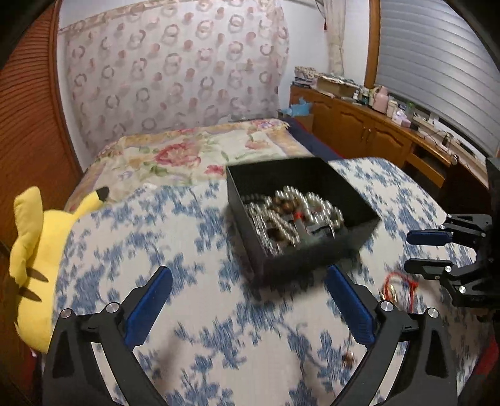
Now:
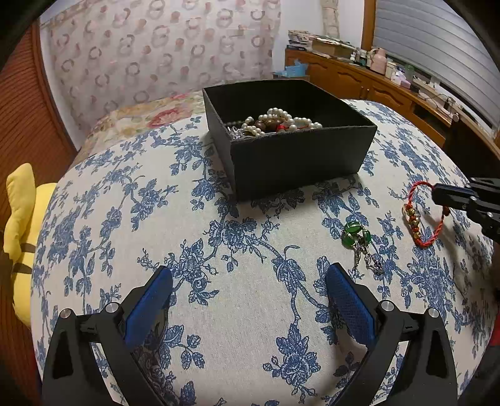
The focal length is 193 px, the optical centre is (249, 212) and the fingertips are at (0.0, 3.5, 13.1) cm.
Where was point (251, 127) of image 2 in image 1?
[272, 215]
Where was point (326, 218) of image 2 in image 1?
[330, 299]
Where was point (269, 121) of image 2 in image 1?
[286, 204]
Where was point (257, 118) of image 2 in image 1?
[274, 195]
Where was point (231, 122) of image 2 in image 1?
[249, 195]
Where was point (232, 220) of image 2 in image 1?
[256, 304]
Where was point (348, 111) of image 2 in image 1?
[357, 200]
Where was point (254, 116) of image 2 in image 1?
[271, 193]
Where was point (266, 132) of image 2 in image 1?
[286, 224]
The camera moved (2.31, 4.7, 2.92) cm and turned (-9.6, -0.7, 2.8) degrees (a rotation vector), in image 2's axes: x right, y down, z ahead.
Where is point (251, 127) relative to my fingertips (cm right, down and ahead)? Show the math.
In image 1: (272, 215)
Lens distortion: too large to triangulate
Estimated depth ≈ 16.6 cm
Right of the camera ≈ 0.2 cm
Down from the camera ≈ -7.9 cm
Offset = (right, down, depth) − fingertips = (0.2, -7.9, 16.6) − (0.0, 3.5, 13.1) = (0.2, -11.4, 3.5) cm
Would closing now pinch that exact spot? no
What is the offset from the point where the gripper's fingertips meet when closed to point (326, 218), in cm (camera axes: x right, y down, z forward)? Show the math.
In image 1: (330, 299)
Lens distortion: too large to triangulate
Estimated depth ≈ 13.9 cm
Right of the camera ≈ 5.8 cm
Down from the camera ≈ 0.5 cm
Offset = (right, down, depth) − fingertips = (5.8, 0.5, 13.9) − (0.0, 3.5, 13.1) = (5.8, -3.0, 0.8) cm
Would closing now pinch that exact spot? no
